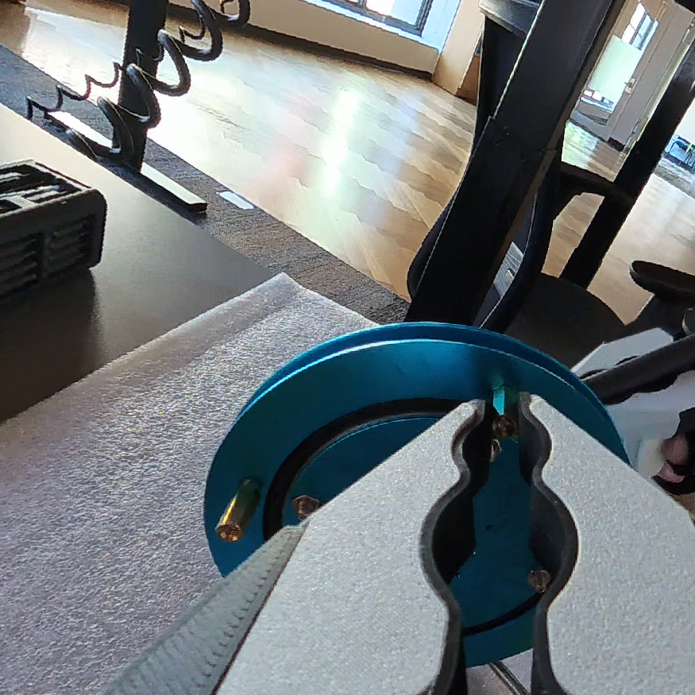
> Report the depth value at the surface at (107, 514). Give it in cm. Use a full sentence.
Seen from the camera, the surface at (107, 514) lies at a depth of 23.3 cm.
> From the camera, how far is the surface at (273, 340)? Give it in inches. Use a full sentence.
The surface at (273, 340) appears at a camera distance of 14.4 in.
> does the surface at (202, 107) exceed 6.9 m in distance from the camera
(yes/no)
No
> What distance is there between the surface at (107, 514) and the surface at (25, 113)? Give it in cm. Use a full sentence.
The segment joining the surface at (107, 514) and the surface at (25, 113) has a length of 246.4 cm.
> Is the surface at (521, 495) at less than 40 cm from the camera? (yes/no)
Yes
